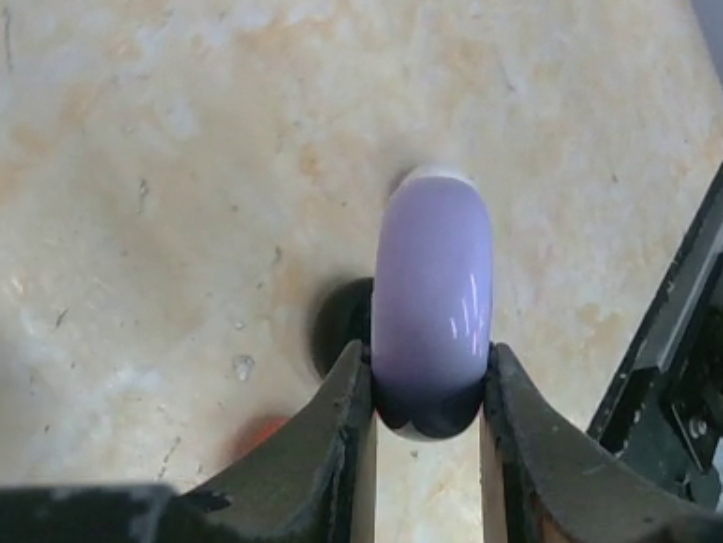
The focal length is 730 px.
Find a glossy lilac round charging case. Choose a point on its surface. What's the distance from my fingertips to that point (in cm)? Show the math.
Where the fingertips would meet: pixel (433, 363), depth ≈ 14.9 cm
Glossy lilac round charging case: pixel (433, 287), depth ≈ 11.7 cm
Ahead = object depth − fingertip depth = 11.7 − 14.9 = -3.2 cm
Right of the fingertips ≈ 0.0 cm
Down from the fingertips ≈ -1.6 cm
Straight-line distance = √(ahead² + right² + down²) = √((-3.2)² + 0.0² + (-1.6)²) = 3.6 cm
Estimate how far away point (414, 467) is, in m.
0.300
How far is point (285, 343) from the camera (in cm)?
26.1
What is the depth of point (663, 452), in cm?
46.9
